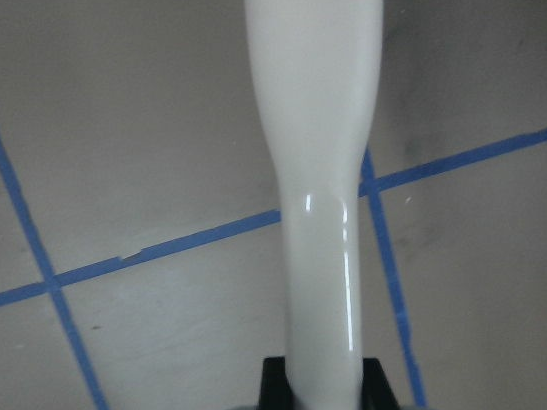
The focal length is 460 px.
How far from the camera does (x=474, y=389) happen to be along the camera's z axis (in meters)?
0.369

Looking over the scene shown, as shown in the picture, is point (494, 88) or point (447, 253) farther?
point (447, 253)

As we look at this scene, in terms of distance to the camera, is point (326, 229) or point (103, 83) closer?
point (326, 229)

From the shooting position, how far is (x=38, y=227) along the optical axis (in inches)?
13.30

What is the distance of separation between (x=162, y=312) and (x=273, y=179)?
132 millimetres

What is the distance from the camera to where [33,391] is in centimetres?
36.5

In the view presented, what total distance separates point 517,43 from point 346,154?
0.258m

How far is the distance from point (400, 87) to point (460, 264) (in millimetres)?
141

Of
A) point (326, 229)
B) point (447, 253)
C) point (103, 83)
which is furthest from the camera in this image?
point (447, 253)

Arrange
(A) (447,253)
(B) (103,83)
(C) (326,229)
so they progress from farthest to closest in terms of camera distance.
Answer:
(A) (447,253) → (B) (103,83) → (C) (326,229)

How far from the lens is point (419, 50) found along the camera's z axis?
31.7cm

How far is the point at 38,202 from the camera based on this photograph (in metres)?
0.334

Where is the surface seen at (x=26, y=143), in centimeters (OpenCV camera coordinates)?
(-17.0, -4.2, 32.6)

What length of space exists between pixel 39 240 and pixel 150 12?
0.587ft

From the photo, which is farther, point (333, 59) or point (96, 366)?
point (96, 366)

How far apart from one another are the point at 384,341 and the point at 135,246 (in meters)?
0.205

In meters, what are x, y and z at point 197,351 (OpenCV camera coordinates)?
(-0.059, 0.114, 0.360)

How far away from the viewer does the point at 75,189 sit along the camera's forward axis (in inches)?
13.10

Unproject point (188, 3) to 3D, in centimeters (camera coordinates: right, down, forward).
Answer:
(-5.6, -13.3, 31.1)

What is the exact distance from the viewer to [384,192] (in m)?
0.337

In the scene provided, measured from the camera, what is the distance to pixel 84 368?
0.361 meters

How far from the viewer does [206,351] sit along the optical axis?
360 millimetres

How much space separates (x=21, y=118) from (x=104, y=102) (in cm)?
5.8
